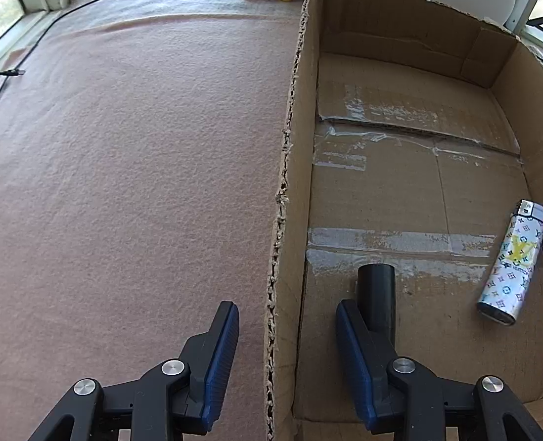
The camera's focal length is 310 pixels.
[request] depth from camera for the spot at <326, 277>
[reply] 5.3 inches
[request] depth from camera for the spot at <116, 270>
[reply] 5.5 inches
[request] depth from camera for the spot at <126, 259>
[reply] 5.6 inches
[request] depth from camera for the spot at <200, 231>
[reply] 5.9 inches
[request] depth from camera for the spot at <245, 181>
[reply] 6.3 inches
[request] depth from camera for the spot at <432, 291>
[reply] 5.0 inches
